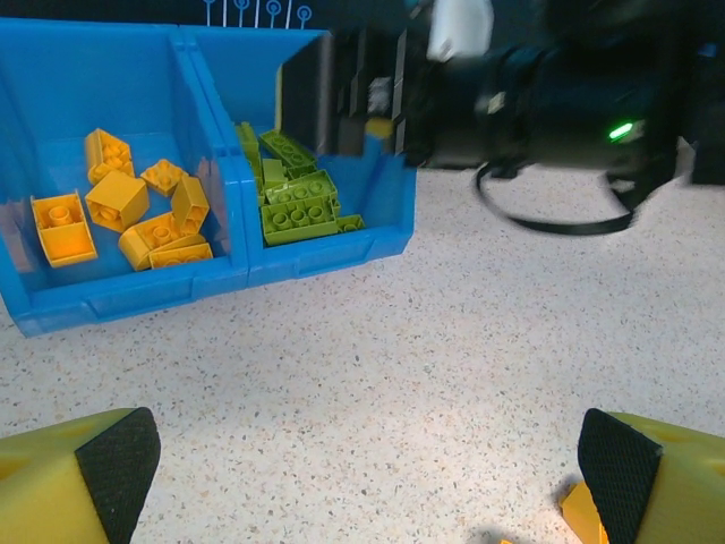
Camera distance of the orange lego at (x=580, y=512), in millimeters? 329 millimeters
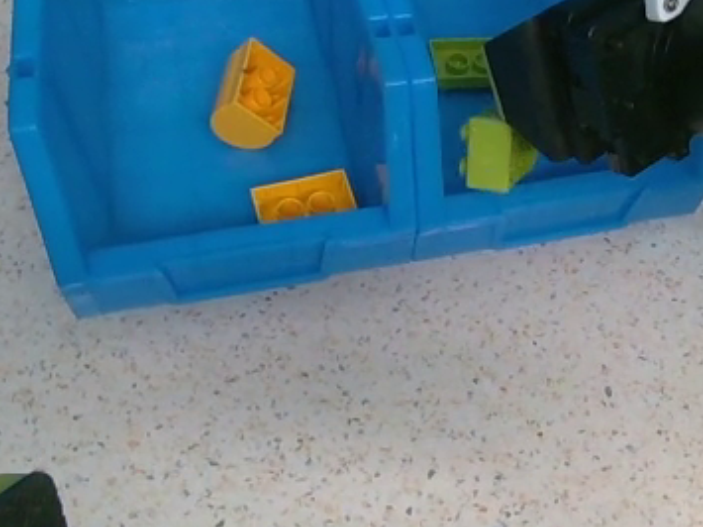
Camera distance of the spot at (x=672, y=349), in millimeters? 374 millimeters
